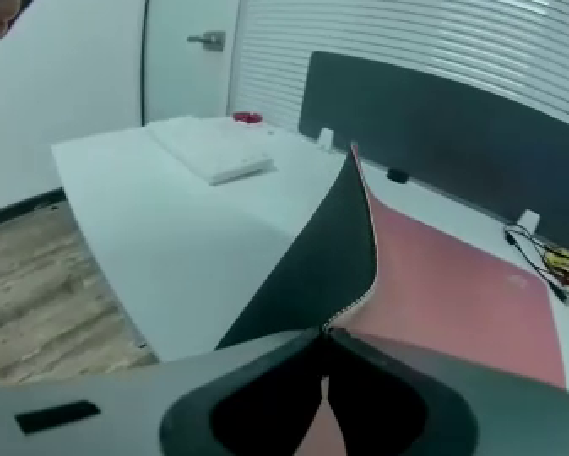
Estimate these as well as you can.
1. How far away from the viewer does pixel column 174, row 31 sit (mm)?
Pixel column 174, row 31 is at a depth of 988 mm.
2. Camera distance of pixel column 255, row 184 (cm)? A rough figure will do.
Along the camera's viewing axis, pixel column 255, row 184 is 44 cm out.
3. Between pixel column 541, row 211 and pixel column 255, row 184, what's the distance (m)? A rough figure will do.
The distance from pixel column 541, row 211 to pixel column 255, row 184 is 0.57 m.
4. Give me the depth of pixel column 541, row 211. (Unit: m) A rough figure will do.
In camera coordinates, pixel column 541, row 211 has a depth of 0.36 m.
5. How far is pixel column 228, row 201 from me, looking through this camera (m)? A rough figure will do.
From the viewpoint of this photo, pixel column 228, row 201 is 0.38 m away.
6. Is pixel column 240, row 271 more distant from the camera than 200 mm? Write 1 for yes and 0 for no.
1
